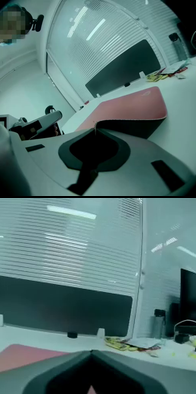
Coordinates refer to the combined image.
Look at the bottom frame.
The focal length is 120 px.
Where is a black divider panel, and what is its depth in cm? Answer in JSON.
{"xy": [56, 305], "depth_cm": 58.9}
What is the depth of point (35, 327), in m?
0.569
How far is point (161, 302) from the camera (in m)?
0.753
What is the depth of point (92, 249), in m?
0.669
